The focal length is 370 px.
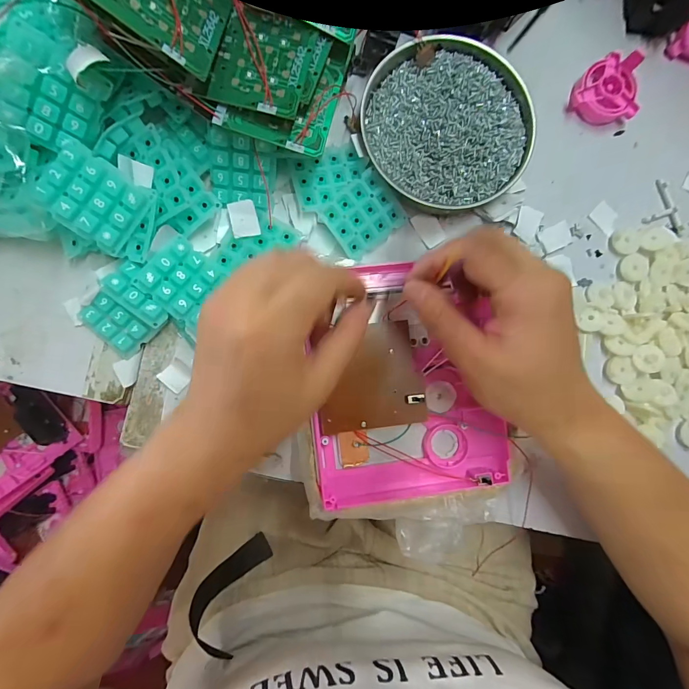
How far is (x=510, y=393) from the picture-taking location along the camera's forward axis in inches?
7.61

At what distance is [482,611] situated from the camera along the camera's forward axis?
1.112 ft

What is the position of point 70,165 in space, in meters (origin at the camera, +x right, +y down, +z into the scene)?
(-0.173, -0.113, 0.232)

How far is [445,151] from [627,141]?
0.168m

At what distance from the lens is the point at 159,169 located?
10.12 inches

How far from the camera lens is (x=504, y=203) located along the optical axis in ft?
0.989

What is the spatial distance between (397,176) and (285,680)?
346 mm

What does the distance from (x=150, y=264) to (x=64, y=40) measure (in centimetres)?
13.5

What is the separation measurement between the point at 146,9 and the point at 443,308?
0.777 feet

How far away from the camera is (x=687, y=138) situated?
0.325 m

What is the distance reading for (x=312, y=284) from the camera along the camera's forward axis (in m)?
0.176

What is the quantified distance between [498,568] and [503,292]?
0.294 metres

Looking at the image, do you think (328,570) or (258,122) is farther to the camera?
(328,570)

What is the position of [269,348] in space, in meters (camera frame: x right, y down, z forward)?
(-0.034, 0.002, 0.167)

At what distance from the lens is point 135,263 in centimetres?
26.1

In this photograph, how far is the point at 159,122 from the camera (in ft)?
0.911

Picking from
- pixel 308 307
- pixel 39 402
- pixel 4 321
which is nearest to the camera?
pixel 308 307

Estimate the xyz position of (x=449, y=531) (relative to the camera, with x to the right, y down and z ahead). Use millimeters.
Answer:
(73, 130, 256)

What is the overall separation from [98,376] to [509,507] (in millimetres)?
337

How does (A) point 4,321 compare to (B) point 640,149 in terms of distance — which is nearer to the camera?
(A) point 4,321

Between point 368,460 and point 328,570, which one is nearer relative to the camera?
point 368,460

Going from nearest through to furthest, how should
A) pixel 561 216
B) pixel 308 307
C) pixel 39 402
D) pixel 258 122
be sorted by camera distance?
pixel 308 307 → pixel 258 122 → pixel 561 216 → pixel 39 402

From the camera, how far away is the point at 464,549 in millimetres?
343
